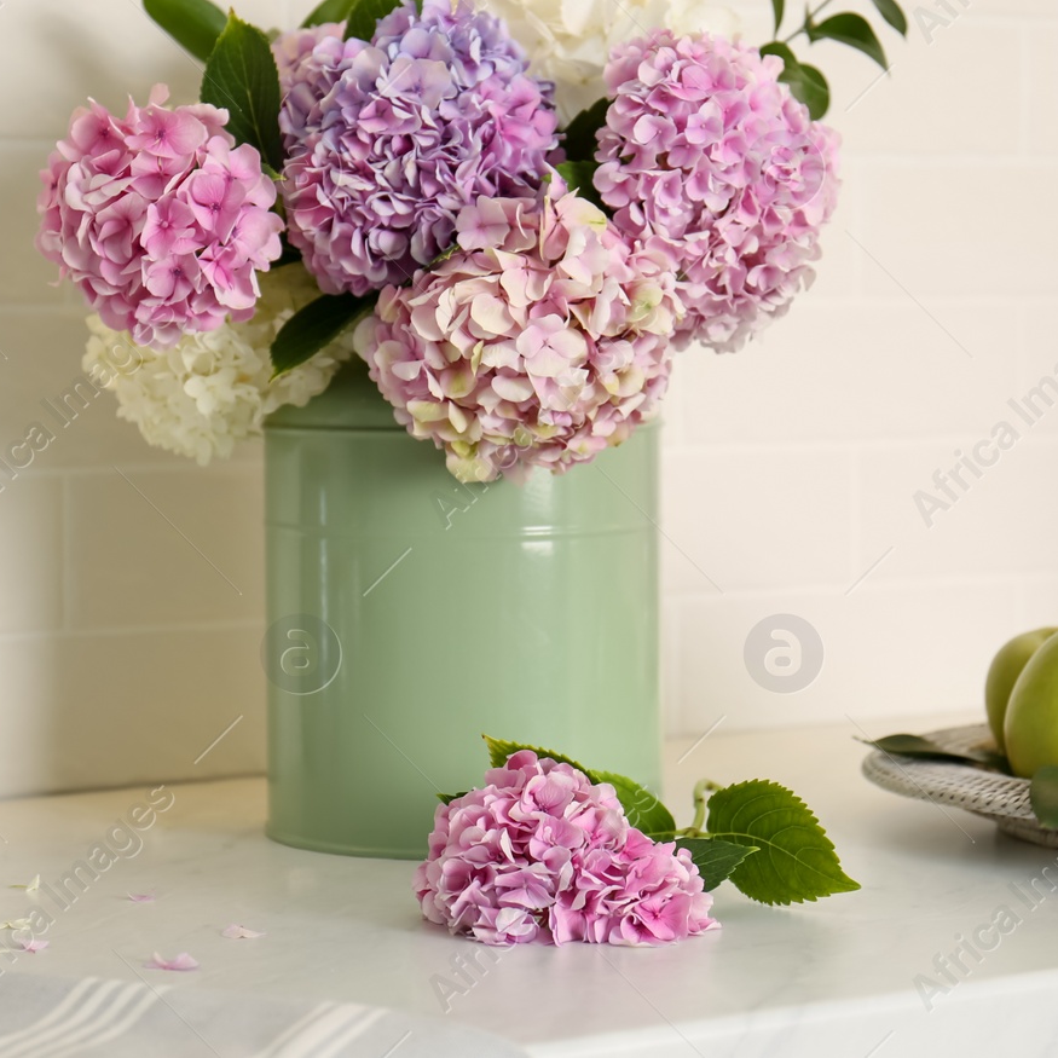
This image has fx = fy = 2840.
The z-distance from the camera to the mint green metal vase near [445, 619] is 44.8in.
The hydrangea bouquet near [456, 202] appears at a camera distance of 42.2in.
